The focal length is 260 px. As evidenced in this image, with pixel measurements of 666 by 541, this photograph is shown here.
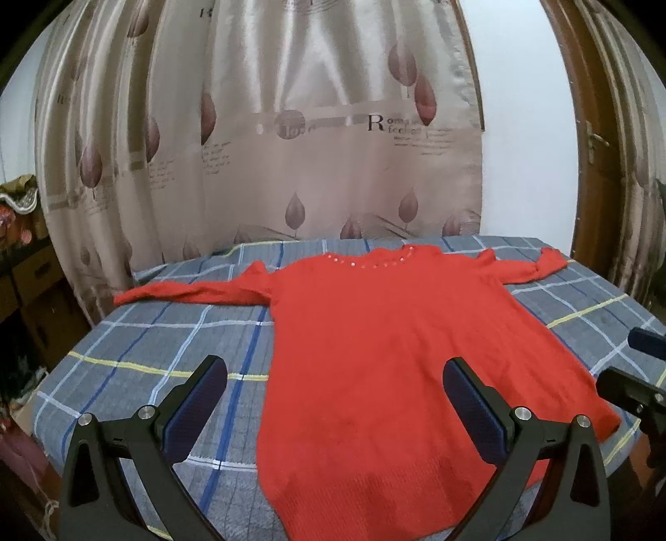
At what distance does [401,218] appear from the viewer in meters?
0.627

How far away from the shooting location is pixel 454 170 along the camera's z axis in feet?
1.887

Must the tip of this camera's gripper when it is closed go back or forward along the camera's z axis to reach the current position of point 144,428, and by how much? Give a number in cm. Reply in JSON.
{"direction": "back", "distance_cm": 7.9}

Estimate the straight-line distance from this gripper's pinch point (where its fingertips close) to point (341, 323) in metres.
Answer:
0.204

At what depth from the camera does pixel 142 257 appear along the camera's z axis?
60.7 centimetres

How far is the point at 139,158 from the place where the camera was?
0.484 meters

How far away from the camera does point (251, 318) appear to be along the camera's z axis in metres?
0.363

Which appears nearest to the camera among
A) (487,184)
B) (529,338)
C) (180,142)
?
(529,338)

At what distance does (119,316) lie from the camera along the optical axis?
37.6cm

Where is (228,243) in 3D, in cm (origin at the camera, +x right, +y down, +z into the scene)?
(-28.6, -10.2, 65.2)

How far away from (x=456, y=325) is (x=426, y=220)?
40.2 centimetres

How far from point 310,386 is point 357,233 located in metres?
0.482

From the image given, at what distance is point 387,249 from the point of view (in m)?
0.592

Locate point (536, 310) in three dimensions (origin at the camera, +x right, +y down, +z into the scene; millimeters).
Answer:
(328, 47, 317)

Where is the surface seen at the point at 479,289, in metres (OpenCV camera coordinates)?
(0.247, 0.015, 0.386)

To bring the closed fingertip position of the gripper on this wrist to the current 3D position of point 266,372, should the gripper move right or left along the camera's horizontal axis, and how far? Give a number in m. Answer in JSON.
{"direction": "left", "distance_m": 0.073}

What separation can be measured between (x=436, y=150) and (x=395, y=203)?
0.179 meters

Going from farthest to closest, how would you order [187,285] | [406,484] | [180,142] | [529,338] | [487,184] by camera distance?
[487,184]
[180,142]
[187,285]
[529,338]
[406,484]

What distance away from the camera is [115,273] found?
585mm

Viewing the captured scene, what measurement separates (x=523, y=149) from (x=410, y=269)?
0.576 metres

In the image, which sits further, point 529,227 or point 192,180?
point 529,227

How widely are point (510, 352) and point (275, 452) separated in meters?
0.268

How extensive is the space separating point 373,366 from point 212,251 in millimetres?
582

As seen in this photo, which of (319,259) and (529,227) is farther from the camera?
(529,227)

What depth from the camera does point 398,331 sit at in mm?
308

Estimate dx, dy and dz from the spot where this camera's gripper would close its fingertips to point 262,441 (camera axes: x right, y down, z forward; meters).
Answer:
(-0.057, 0.096, 0.044)

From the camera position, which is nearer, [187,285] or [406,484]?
[406,484]
